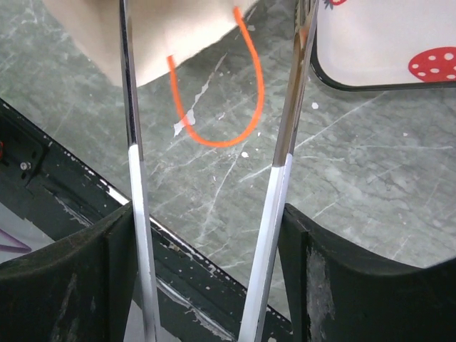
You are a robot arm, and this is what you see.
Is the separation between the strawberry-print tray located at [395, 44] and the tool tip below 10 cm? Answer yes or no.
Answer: no
